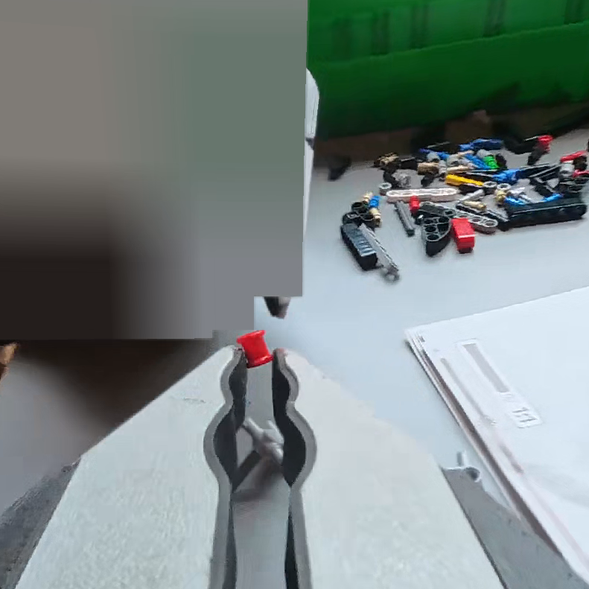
What is the depth value of the spot at pixel (577, 579) in centimetres? No need to be exact. Number only.
7
between the spot at pixel (435, 164) and the spot at pixel (124, 522) which is further from camera
spot at pixel (435, 164)
Could you figure out which of the spot at pixel (564, 554) and the spot at pixel (419, 9) is farther away?
spot at pixel (419, 9)
Need the farther of the spot at pixel (376, 339) and the spot at pixel (312, 382) from the camera.
spot at pixel (376, 339)
Can you estimate how far the spot at pixel (419, 9) is from the spot at pixel (376, 339) in centimetres? No need to be exact. Number only.
23
I need the actual distance from the spot at pixel (435, 164) to the spot at pixel (312, 382), not the on-screen one. Give it in centimetres. No need to be exact. Number only.
31
